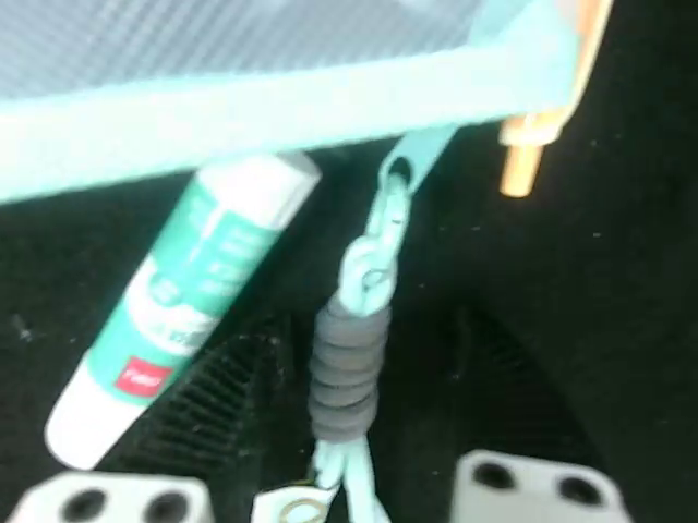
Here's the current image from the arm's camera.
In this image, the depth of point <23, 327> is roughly 0.116m.
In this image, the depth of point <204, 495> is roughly 0.074m.
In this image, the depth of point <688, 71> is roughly 0.101m.
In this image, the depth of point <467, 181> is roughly 0.110m.
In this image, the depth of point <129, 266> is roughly 0.112m.
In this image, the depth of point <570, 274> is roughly 0.118m.
